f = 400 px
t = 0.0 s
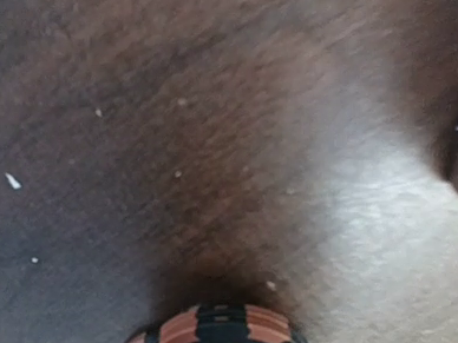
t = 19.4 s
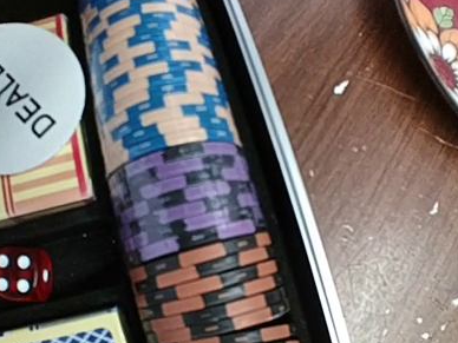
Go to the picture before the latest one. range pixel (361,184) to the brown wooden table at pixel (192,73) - 4.3 centimeters
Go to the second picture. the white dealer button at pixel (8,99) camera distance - 10.1 centimeters
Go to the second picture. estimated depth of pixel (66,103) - 10.7 centimeters
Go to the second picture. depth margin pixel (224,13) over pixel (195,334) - 3.9 centimeters
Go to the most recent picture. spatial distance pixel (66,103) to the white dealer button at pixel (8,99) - 1.7 centimeters
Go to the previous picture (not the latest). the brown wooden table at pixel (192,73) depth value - 7.7 centimeters
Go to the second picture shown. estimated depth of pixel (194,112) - 9.9 centimeters
